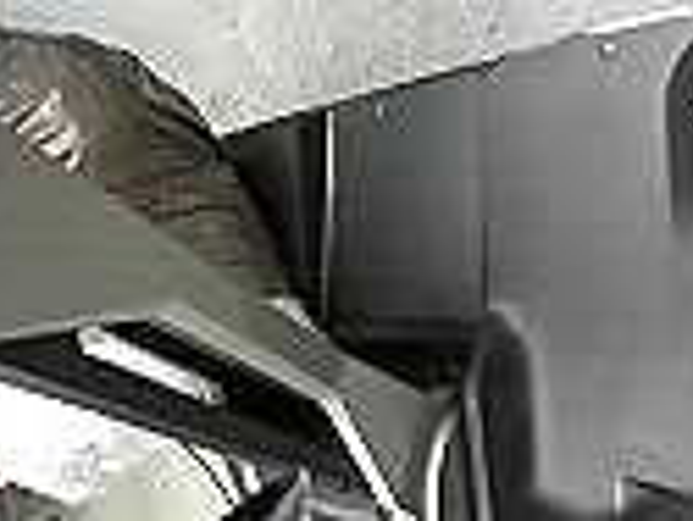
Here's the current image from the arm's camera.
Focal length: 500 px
Find the distance between point (174,108) and the camera. In millimeters, please. Roughly is fine. Write numbers in words.
four hundred thirty-one millimetres

How far is point (235,91) from point (584,185), in millimeters? Roughly is fine. Write numbers in words.
seven hundred thirty-three millimetres

Tell me the depth offset from point (557,401) to point (335,163). In millimeters, please. Roughly is fine. Write numbers in words.
one hundred eighty-three millimetres

depth of point (47,268)
In millimeters, please. Roughly is fine. Write numbers in words.
one hundred seventy-seven millimetres

Now determine: point (174,424) or point (584,185), which is farther from the camera?
point (584,185)

